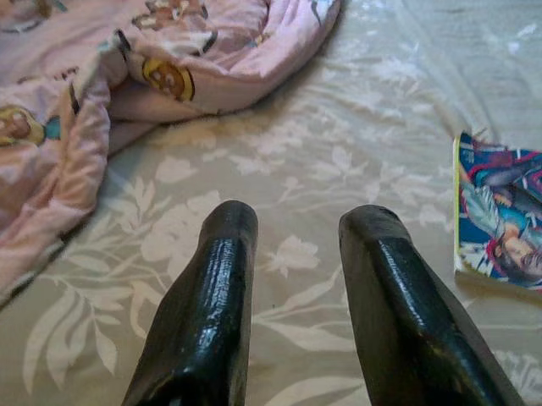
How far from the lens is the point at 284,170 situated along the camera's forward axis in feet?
1.34

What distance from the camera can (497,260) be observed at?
30.1 cm

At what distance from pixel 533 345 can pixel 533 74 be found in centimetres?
47.0

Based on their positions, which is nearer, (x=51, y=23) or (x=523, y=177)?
(x=523, y=177)

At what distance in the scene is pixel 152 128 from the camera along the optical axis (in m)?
0.47

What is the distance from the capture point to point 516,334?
0.27 m

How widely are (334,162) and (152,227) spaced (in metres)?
0.22

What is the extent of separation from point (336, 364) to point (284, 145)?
0.885ft

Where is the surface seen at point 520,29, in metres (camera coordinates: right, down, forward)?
(0.466, -0.327, 0.633)

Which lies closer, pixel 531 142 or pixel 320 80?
pixel 531 142

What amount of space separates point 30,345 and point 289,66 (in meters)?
0.46

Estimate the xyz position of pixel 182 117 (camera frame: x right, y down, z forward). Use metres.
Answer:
(-0.126, -0.117, 0.469)

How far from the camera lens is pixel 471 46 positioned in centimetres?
60.3

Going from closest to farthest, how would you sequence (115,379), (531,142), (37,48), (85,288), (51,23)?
(115,379) < (85,288) < (531,142) < (37,48) < (51,23)

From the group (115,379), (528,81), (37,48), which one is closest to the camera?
(115,379)

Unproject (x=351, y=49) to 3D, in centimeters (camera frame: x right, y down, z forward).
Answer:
(14.2, -27.6, 60.8)

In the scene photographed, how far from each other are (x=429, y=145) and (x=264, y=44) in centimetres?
30.5

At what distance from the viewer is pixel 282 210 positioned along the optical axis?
36.5 centimetres

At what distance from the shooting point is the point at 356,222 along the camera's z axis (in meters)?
0.09

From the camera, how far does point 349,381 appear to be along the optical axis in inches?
9.96

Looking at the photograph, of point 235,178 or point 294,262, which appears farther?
point 235,178

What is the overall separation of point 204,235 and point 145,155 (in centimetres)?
38.4

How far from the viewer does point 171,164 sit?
0.42 meters
